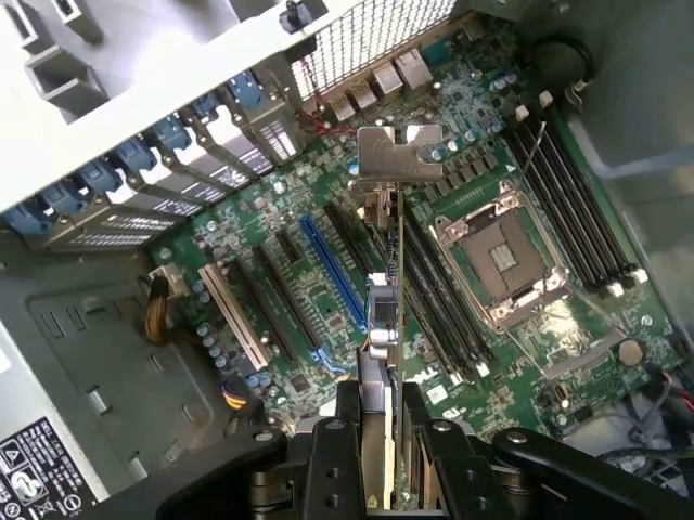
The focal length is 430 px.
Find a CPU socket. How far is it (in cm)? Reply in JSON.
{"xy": [500, 251], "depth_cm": 32.1}
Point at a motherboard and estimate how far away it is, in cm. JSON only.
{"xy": [531, 333], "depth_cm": 32.5}
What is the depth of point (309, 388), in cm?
32.6
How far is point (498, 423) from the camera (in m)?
0.329
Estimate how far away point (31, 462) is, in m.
0.181
